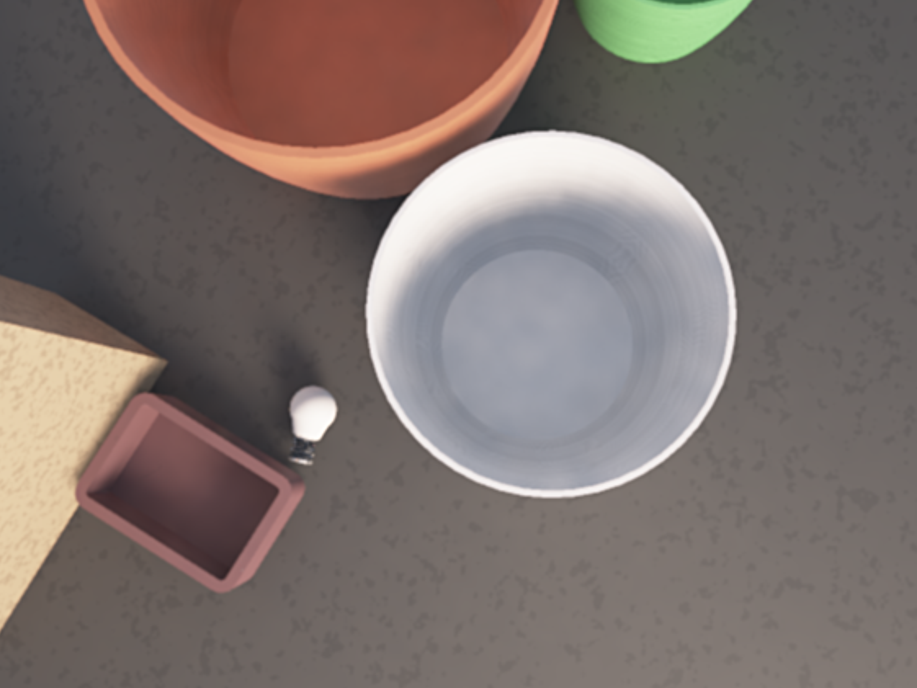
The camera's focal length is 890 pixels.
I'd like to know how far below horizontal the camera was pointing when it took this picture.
roughly 83°
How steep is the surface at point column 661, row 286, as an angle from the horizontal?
roughly 78°
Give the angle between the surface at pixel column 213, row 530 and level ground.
roughly 0°
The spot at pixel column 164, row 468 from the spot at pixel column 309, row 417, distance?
roughly 0.091 m
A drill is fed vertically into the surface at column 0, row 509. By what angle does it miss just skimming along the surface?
roughly 0°
